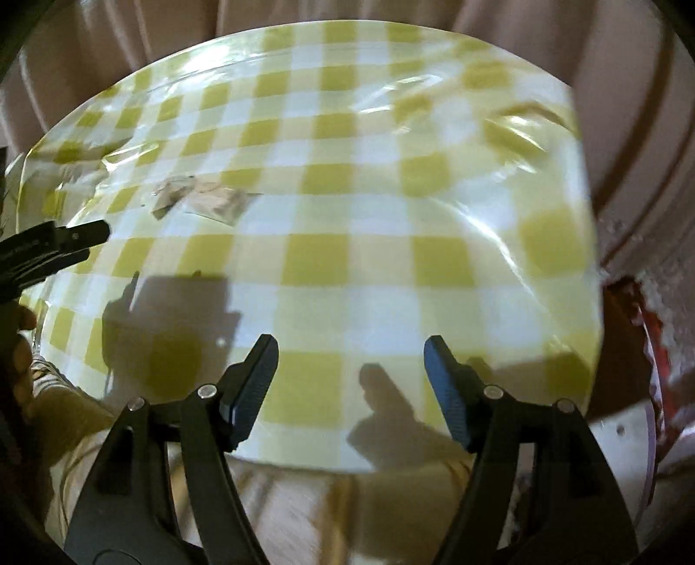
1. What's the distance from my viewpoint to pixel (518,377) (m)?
0.170 meters, roughly.
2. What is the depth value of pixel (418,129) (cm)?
Roughly 29.0 centimeters.
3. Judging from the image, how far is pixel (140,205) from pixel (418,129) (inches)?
Estimated: 15.4 inches.
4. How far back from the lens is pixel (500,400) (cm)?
Maybe 6.7 centimeters.
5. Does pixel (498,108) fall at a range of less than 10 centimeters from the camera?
No.
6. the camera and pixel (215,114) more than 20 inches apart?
No.
